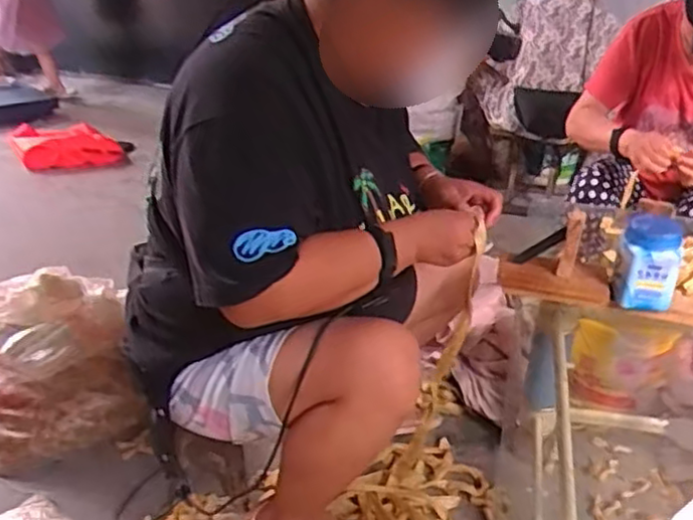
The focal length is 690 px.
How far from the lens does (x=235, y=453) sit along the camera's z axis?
1.249m

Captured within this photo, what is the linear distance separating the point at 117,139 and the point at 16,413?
1.525 meters

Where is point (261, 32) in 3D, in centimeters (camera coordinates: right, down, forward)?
(-9.7, -26.5, 84.2)

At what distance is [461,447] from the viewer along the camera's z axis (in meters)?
1.323

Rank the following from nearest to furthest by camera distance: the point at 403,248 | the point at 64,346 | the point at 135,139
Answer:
the point at 403,248
the point at 64,346
the point at 135,139

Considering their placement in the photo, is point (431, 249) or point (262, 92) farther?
point (431, 249)

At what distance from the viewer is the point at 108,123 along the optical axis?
105.83 inches

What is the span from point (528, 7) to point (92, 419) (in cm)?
164.1

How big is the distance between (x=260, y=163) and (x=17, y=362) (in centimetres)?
63.3

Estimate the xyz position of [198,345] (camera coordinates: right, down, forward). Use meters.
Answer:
(-0.196, 0.116, 0.969)

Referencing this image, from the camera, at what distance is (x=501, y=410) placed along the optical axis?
1299 millimetres

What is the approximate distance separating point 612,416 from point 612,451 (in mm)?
65

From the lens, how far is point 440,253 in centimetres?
91.0

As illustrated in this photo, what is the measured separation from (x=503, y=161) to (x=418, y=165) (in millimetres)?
1327

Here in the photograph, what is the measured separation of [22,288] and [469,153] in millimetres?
1662

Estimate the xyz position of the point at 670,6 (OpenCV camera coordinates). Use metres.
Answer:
(0.675, -0.531, 1.389)

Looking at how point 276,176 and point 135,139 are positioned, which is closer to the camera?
point 276,176

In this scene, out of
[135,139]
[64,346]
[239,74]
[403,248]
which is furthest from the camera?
[135,139]

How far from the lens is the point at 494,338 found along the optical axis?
4.392ft

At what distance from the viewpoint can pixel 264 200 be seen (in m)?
0.906

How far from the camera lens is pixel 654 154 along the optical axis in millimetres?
1283

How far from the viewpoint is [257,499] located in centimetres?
120.2

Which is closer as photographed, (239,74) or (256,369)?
(239,74)
